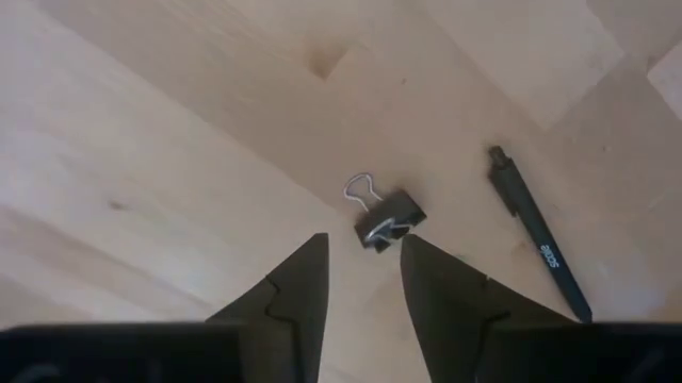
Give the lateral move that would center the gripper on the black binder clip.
In the left-right direction, the black binder clip is displaced from the claw by 1.7 centimetres to the right.
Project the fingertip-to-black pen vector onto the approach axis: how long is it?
Measured along the approach axis, the fingertips are short of the black pen by 6.2 centimetres.
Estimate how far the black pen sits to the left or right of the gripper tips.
In the left-right direction, the black pen is displaced from the claw by 7.0 centimetres to the right.
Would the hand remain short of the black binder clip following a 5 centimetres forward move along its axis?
yes
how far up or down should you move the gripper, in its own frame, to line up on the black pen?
In the wrist view, the vertical jog that puts the tool tip in line with the black pen is 0.4 centimetres up.
